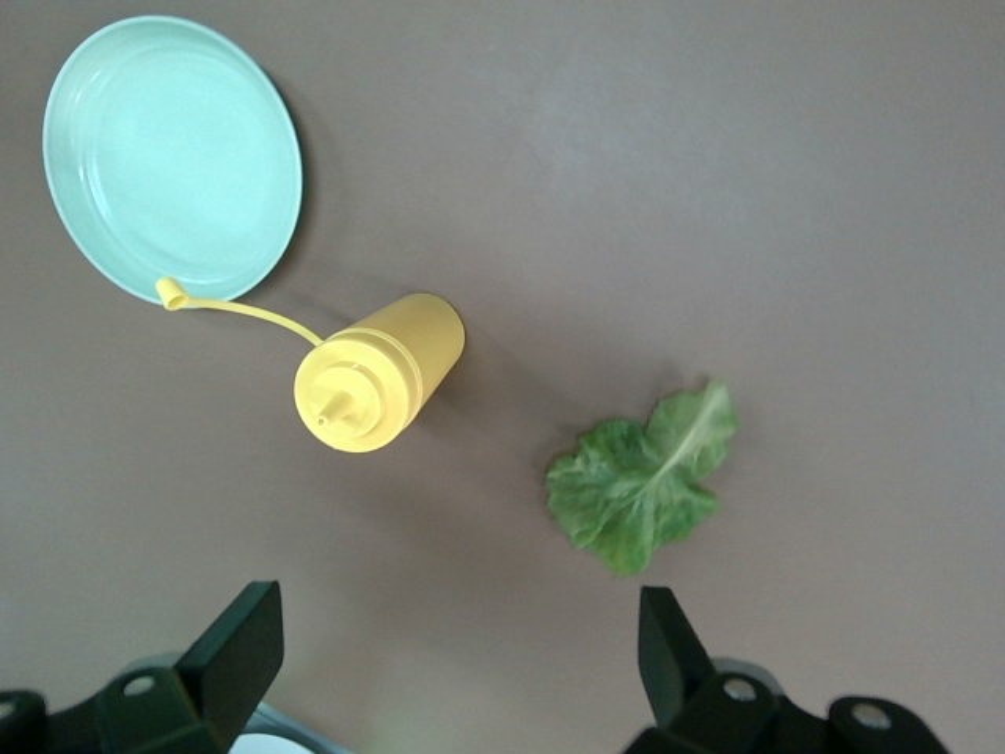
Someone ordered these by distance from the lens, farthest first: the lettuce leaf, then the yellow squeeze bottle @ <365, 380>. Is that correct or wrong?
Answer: Correct
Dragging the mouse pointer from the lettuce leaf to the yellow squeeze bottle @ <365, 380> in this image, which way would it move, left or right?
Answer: Left
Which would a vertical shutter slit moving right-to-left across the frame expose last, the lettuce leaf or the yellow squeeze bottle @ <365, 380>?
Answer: The yellow squeeze bottle
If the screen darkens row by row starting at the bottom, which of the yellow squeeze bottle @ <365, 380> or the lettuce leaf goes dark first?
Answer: The lettuce leaf
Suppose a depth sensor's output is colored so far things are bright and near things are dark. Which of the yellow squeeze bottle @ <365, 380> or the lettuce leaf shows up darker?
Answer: The yellow squeeze bottle
